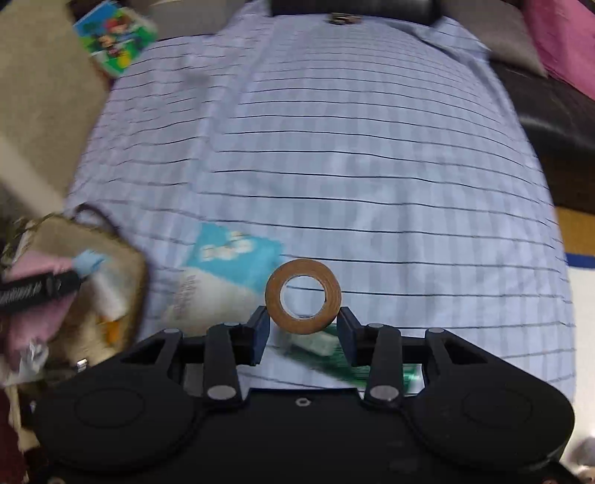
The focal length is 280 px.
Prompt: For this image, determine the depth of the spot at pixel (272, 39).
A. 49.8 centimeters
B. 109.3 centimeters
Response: A

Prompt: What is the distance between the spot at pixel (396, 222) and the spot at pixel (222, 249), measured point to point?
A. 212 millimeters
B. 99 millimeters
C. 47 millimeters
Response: A

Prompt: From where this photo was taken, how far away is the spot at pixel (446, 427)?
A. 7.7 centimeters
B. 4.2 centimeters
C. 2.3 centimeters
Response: B

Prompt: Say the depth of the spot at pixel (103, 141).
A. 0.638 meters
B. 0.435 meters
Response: B

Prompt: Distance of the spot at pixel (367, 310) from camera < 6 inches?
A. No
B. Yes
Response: A

